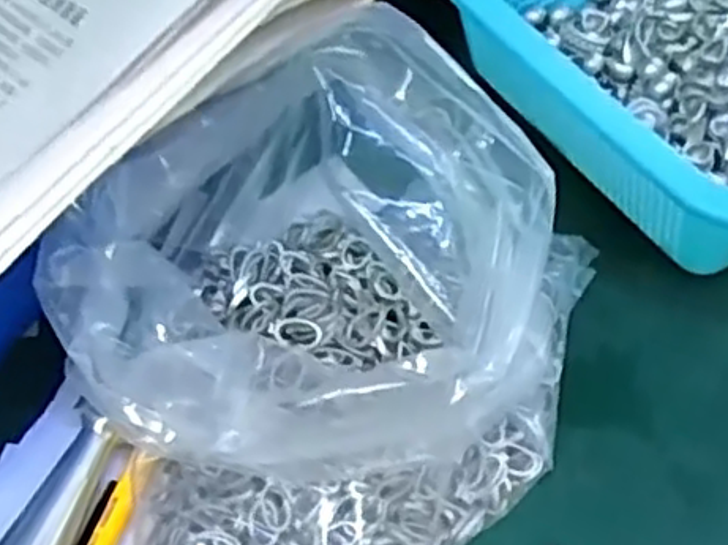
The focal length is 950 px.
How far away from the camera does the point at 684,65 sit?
0.395m

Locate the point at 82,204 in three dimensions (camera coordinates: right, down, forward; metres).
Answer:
(-0.087, -0.020, 0.299)

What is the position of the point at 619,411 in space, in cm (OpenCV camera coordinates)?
(8.9, 4.9, 32.6)

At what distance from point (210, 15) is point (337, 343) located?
102mm

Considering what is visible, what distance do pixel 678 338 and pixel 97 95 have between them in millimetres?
216

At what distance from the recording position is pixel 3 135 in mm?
261

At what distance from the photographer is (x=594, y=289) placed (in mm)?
354

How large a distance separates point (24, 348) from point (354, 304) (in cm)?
13.4

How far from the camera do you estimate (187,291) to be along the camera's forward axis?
1.058ft

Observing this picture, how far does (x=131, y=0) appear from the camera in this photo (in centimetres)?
27.5

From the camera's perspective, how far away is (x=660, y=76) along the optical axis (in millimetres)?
392

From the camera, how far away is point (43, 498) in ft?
0.989

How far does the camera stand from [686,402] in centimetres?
32.9

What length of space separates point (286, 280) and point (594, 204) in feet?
0.432

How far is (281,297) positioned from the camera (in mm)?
311

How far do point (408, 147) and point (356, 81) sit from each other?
0.97 inches

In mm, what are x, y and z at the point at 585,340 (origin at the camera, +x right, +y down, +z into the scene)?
(80, 25, 342)
